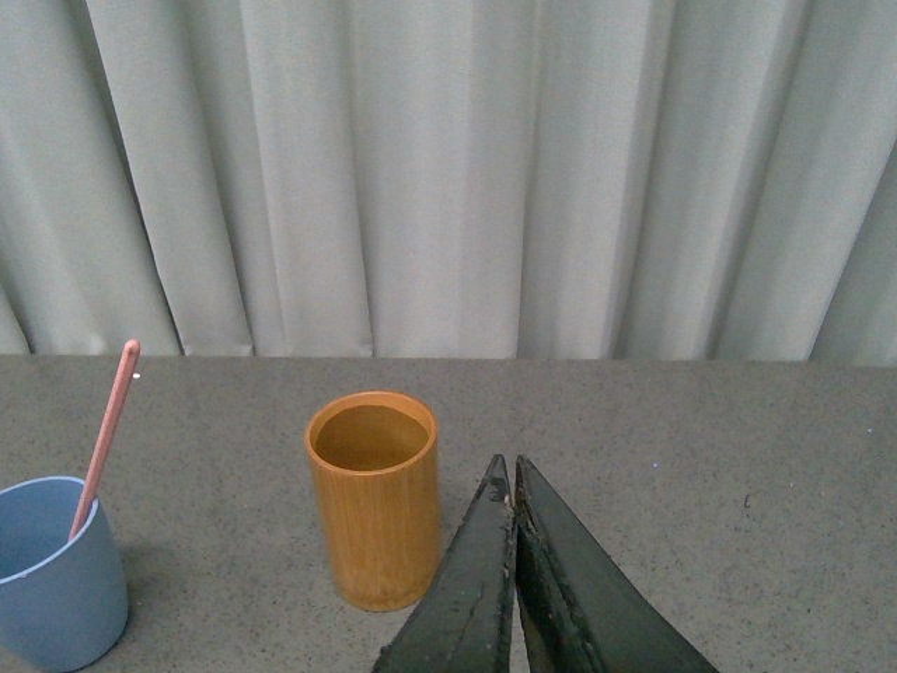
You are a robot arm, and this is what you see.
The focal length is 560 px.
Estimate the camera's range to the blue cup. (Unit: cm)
Roughly 30 centimetres.
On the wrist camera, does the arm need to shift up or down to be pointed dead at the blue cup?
Shift down, then it points at the blue cup.
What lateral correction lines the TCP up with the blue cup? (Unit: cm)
Estimate: 22 centimetres to the left.
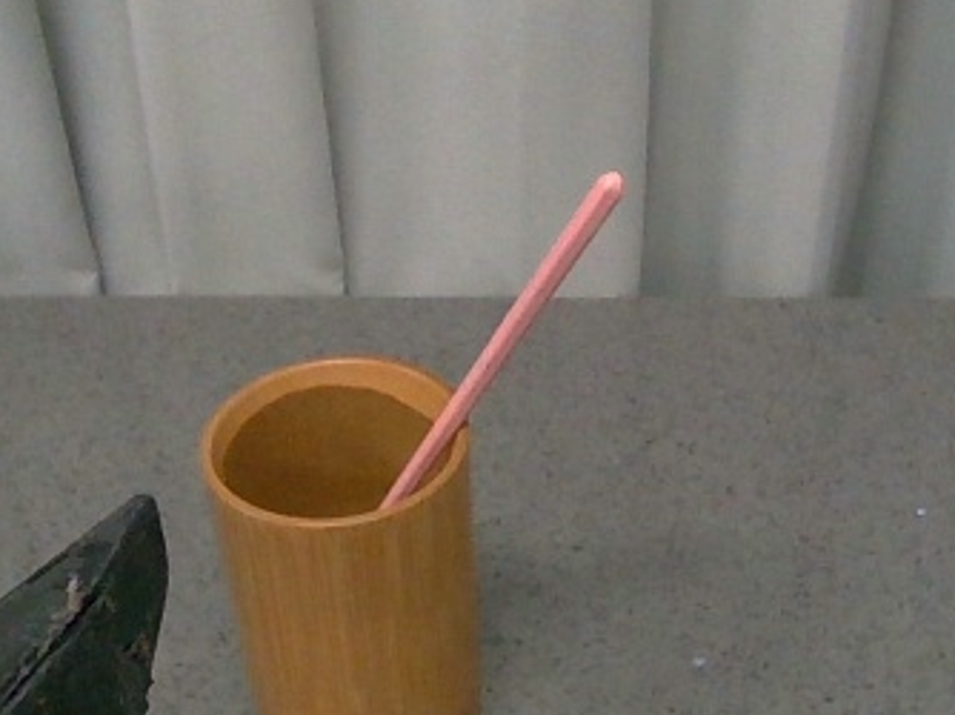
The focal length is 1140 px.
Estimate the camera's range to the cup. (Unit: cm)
Roughly 33 centimetres.
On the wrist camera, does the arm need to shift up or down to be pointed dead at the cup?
Shift down, then it points at the cup.
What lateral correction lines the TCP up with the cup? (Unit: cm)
Estimate: 6 centimetres to the left.
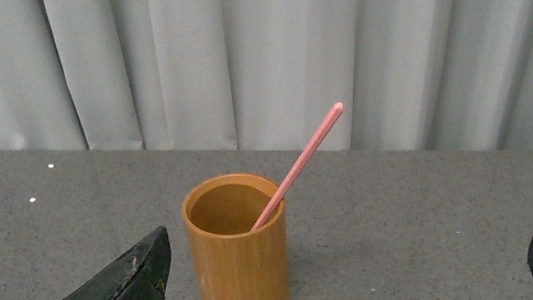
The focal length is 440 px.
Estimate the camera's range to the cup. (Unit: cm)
Roughly 33 centimetres.
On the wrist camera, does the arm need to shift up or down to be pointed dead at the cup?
Shift down, then it points at the cup.
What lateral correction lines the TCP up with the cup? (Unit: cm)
Estimate: 6 centimetres to the left.
